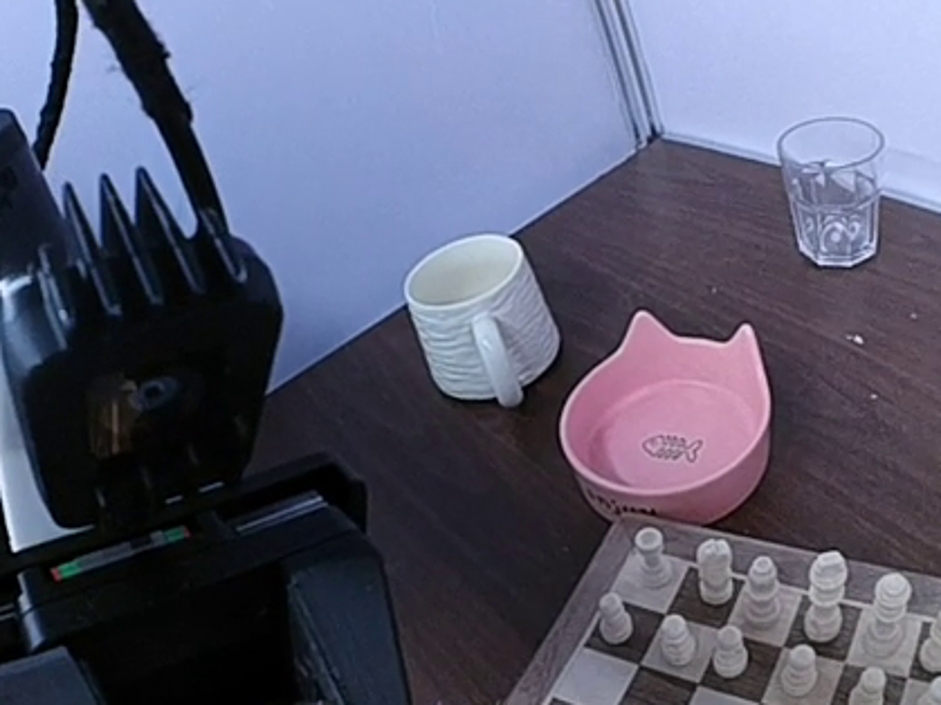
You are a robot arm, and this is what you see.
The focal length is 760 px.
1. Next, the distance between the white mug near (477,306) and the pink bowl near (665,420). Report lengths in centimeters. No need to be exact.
14 centimeters or so.
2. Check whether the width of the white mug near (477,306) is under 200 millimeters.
yep
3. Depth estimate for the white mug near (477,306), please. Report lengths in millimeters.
It's 502 millimeters away.
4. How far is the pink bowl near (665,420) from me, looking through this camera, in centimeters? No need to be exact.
The depth is 45 centimeters.
